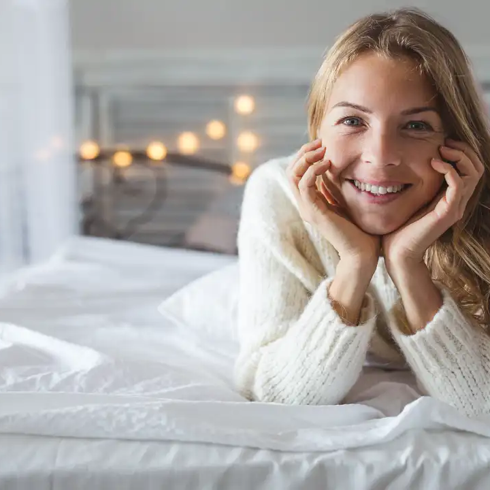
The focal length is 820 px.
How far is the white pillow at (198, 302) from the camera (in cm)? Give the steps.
Opposite edges: (158, 307), (237, 307)
True size ≈ 14.8 cm
Apparent size = 237 − 158 = 79 px
Depth = focal length × true size / apparent size = 820 × 14.8 / 79 = 153.6 cm
